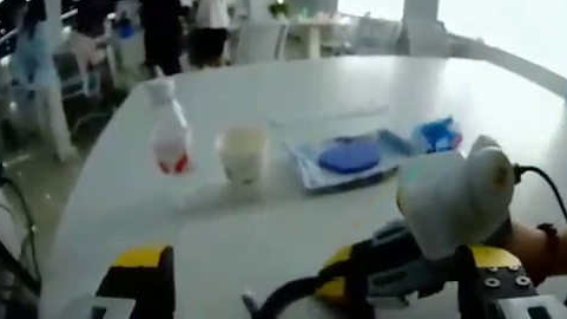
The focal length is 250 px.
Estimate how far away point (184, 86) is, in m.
0.760
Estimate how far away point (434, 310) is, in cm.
19.1
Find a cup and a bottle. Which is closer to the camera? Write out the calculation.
Cup: at (242, 145), depth: about 33.5 cm
Bottle: at (171, 131), depth: about 25.4 cm
Compare the depths: 25.4 < 33.5
Closer to the camera: bottle
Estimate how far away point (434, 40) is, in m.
1.467
